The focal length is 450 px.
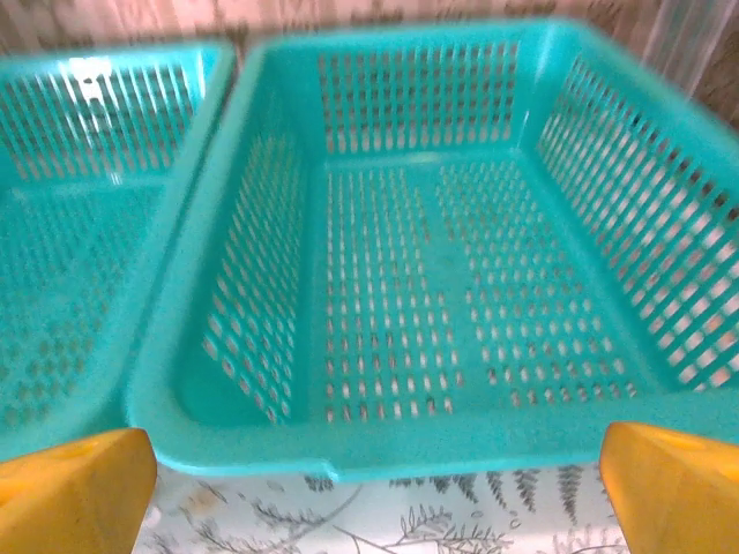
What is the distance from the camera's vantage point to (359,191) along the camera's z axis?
382mm

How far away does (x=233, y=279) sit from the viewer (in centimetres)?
20.0

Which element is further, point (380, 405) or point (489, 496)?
point (380, 405)

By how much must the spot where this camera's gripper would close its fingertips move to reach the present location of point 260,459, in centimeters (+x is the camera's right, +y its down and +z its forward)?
(-3.1, 1.3, 2.5)

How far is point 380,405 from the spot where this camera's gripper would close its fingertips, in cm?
15.4

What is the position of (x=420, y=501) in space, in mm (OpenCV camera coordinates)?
(22, 104, 208)

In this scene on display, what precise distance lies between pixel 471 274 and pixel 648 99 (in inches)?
5.79

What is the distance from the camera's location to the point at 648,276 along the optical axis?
256 mm

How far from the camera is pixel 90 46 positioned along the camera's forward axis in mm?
408

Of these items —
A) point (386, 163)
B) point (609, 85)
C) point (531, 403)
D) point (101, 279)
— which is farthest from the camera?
point (386, 163)

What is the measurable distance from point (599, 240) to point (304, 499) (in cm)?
24.2

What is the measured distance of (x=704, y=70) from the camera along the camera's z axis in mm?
418

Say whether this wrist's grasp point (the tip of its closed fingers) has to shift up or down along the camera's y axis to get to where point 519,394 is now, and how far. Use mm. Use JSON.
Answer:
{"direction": "down", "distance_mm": 28}

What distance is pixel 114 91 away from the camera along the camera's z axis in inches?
14.60

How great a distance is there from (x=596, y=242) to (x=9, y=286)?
41.3 cm

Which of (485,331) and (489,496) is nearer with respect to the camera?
(489,496)

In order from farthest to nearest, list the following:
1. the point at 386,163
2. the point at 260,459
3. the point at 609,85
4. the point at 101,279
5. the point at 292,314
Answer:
the point at 386,163 > the point at 101,279 > the point at 609,85 > the point at 292,314 > the point at 260,459

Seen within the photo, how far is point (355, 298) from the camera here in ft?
0.973

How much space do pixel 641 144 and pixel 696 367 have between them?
5.22 inches

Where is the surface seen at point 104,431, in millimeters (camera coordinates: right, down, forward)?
(-80, 46, 133)

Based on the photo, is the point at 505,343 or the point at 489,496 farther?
the point at 505,343

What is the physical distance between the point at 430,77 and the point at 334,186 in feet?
0.400

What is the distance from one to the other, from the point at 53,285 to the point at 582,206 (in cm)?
38.3

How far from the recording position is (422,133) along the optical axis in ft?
1.327

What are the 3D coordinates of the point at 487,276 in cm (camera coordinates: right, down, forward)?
(7.8, 0.0, 30.7)

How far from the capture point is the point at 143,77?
0.365 meters

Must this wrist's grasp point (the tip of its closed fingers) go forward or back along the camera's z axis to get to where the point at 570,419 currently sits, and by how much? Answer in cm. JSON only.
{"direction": "forward", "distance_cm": 3.1}
